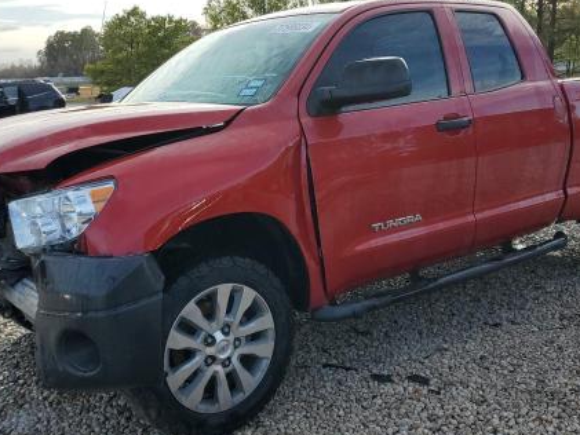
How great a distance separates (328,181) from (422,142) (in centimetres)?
65

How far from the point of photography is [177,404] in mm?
2861

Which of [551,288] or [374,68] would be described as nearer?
[374,68]

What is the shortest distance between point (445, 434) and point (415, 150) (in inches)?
55.3

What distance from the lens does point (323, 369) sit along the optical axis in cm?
370

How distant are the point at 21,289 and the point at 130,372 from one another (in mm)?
685

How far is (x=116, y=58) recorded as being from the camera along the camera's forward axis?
36.4 metres

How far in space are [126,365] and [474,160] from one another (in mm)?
2229

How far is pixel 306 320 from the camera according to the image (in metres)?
4.48

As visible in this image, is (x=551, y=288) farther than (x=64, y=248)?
Yes

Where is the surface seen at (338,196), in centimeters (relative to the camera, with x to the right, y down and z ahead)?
(23, -10, 324)

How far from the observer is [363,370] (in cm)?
366

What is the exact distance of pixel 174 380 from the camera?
9.29 feet

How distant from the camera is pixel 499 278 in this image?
5.15 metres

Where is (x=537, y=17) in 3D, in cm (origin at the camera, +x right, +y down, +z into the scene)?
(1219, -985, 3286)

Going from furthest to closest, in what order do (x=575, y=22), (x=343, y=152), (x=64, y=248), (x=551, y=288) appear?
(x=575, y=22) > (x=551, y=288) > (x=343, y=152) > (x=64, y=248)

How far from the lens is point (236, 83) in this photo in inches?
136

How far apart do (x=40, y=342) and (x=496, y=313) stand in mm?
2916

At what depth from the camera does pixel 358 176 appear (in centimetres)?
329

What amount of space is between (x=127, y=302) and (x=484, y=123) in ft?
7.54

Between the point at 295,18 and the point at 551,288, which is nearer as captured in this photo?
the point at 295,18

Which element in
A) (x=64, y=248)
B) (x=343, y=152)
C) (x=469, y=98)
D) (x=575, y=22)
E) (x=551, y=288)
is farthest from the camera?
(x=575, y=22)

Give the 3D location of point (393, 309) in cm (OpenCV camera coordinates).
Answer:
(70, 62, 459)
